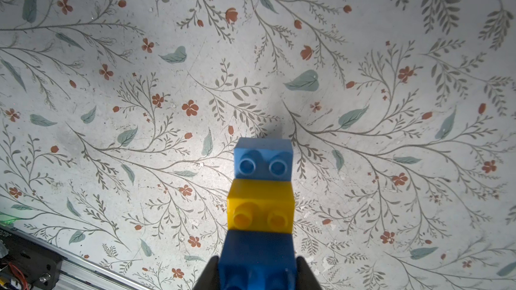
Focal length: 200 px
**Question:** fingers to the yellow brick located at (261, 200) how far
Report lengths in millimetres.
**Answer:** 30

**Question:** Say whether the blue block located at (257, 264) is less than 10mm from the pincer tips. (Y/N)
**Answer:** N

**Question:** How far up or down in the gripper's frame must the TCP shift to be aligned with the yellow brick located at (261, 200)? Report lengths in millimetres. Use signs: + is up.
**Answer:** 28

